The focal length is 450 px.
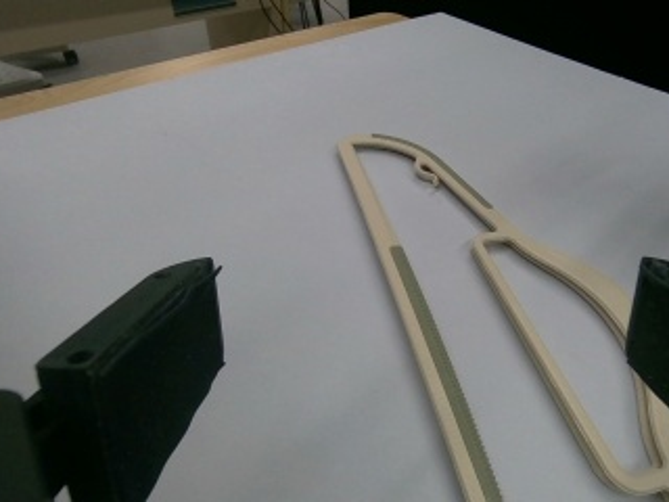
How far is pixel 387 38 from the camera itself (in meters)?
0.54

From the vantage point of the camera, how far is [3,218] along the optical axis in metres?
0.29

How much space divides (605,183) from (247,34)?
1.70 meters

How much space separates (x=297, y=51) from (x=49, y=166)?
0.28 metres

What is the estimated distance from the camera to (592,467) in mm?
177

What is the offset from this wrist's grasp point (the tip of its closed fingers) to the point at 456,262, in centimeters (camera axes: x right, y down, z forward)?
(5.3, 0.0, 15.4)

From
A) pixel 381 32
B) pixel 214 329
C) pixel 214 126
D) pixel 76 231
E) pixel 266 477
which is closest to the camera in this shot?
pixel 214 329

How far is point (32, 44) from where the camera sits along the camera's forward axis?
123.4cm

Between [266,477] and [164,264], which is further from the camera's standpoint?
[164,264]

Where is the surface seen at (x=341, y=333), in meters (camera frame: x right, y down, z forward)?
(0.004, 0.041, 0.228)

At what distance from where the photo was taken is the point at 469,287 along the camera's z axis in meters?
0.25

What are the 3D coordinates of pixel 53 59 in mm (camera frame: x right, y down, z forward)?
(-1102, -755, 1873)

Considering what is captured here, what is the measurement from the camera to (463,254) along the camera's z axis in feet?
0.89

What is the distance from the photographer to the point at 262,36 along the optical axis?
1.68 metres

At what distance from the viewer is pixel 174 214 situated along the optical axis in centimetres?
29.8

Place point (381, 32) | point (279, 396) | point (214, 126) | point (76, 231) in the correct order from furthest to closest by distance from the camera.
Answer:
point (381, 32), point (214, 126), point (76, 231), point (279, 396)

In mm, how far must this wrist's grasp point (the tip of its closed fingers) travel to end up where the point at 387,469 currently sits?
106

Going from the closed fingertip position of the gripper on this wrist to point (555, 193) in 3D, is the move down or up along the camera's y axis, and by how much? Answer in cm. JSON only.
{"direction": "up", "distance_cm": 4.8}

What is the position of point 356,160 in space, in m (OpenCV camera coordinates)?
(0.017, -0.068, 0.336)

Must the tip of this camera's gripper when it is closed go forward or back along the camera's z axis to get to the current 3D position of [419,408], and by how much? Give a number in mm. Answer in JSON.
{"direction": "forward", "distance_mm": 87}

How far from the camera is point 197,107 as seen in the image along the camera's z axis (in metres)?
0.40

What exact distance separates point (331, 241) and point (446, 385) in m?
0.11

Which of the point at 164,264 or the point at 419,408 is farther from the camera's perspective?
the point at 164,264

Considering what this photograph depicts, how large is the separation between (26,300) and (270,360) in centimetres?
13.4

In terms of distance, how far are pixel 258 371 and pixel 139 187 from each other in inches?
6.86

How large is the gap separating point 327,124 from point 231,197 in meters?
0.12
